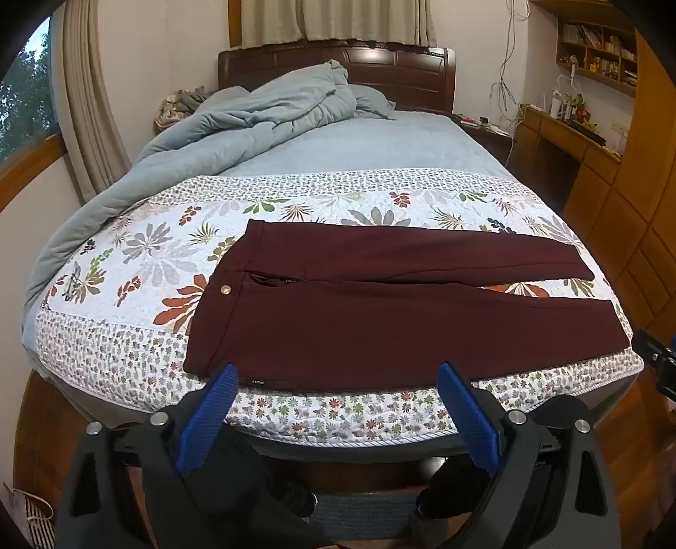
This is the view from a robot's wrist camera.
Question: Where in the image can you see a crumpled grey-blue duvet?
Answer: (235, 126)

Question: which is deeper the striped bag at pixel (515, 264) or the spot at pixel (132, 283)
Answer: not in frame

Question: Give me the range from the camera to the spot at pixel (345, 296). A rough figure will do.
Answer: approx. 41cm

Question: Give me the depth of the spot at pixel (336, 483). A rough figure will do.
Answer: approx. 58cm

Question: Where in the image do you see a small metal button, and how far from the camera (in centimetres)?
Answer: (226, 290), 42cm

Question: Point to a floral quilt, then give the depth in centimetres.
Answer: (136, 255), 51cm

